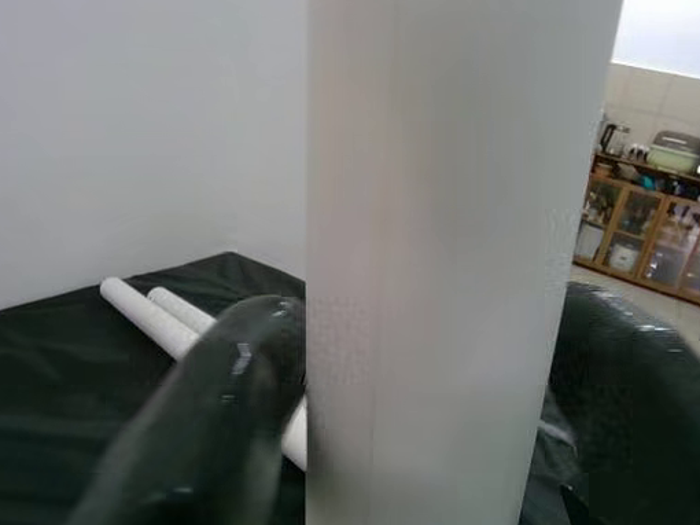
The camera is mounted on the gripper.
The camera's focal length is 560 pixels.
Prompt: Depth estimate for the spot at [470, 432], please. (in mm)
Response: That's 72mm.

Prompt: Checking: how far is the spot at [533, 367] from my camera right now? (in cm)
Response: 7.1cm, roughly.

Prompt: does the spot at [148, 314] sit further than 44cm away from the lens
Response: yes

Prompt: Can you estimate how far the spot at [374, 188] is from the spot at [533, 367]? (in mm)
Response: That's roughly 31mm.

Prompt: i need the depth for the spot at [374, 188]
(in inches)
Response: Close to 2.5in.

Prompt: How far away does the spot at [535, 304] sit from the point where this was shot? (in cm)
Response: About 6.7cm.

